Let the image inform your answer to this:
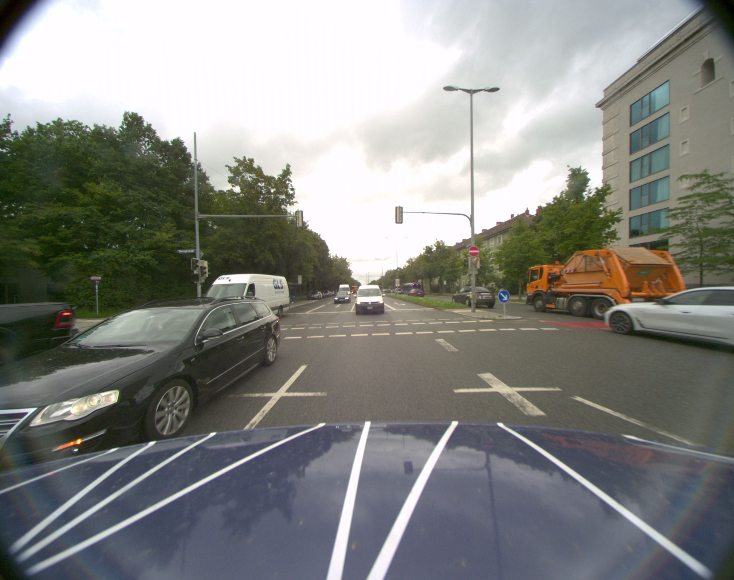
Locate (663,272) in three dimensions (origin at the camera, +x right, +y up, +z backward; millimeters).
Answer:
(11732, 797, -10249)

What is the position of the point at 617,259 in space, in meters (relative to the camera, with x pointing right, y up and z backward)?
(10.62, 1.43, -10.99)

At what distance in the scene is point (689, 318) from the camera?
6.10m

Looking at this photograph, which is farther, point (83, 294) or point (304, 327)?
point (83, 294)

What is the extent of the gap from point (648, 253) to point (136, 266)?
91.1 feet

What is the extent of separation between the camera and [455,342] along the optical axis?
24.9 ft

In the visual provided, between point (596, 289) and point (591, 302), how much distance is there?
621 millimetres

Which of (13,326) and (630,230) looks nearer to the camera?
(13,326)

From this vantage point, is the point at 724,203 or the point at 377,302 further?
the point at 724,203

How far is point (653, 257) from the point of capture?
34.2 feet

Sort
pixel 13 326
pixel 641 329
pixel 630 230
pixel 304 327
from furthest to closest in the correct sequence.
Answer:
pixel 630 230 > pixel 304 327 > pixel 641 329 > pixel 13 326

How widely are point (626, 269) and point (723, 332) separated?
653 centimetres

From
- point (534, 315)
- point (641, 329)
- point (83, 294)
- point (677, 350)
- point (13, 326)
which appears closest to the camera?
point (13, 326)

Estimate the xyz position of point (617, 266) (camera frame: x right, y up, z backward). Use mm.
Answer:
(10898, 1133, -11294)

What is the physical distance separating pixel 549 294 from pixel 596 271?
2662mm

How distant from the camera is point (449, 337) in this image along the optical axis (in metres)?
8.27

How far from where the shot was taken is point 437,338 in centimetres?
839

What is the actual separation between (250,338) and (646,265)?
46.8 feet

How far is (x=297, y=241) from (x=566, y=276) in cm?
2190

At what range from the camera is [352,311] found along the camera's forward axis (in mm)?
19066

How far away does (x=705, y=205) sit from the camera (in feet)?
62.9

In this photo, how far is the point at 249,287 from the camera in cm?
1211

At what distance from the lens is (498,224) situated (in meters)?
63.3
